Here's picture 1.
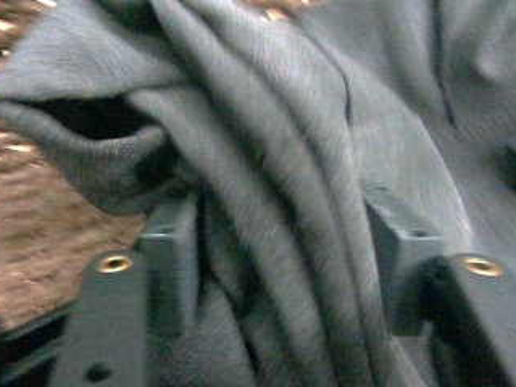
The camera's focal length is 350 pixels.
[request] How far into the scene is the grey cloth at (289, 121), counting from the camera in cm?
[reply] 8.5
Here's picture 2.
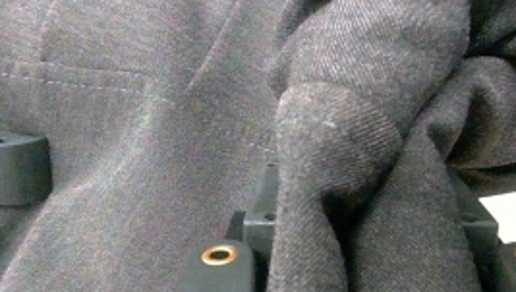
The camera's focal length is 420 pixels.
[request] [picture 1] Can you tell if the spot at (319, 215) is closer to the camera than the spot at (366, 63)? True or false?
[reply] True.
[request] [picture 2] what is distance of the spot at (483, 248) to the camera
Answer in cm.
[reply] 7.1
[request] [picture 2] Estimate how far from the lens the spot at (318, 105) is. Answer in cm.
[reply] 7.2
